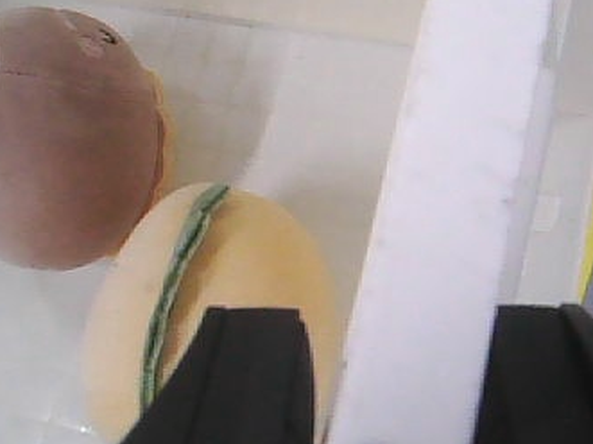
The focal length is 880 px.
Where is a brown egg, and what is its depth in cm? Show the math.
Position in the image: (47, 117)
Edge pixels: (49, 9), (49, 267)
Size in the image = 267 - 9 = 258 px
Real size ≈ 9.0 cm
Depth = focal length * real size / size in the image = 880 * 9.0 / 258 = 30.7 cm
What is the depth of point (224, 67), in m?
0.38
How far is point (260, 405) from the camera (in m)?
0.09
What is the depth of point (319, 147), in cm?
35.7
